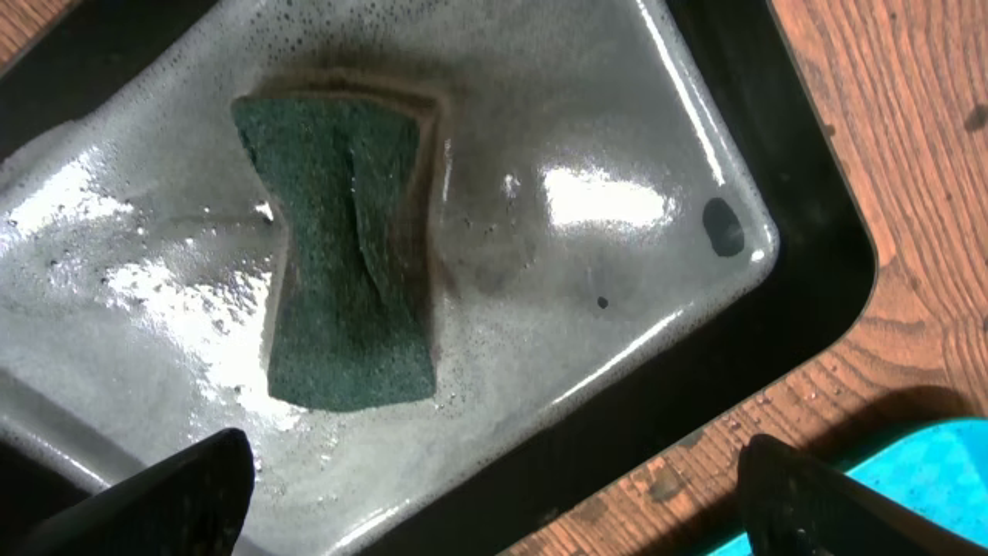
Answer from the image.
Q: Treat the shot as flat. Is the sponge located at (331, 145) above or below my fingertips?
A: above
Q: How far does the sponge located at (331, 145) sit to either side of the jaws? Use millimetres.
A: left 40 millimetres
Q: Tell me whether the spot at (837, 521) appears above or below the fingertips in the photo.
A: below
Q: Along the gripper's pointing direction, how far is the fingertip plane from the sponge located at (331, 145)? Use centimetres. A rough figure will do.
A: 6 centimetres
